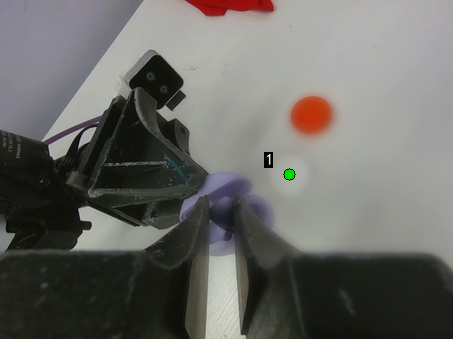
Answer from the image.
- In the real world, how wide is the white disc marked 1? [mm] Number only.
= 51
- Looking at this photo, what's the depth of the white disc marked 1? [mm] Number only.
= 326
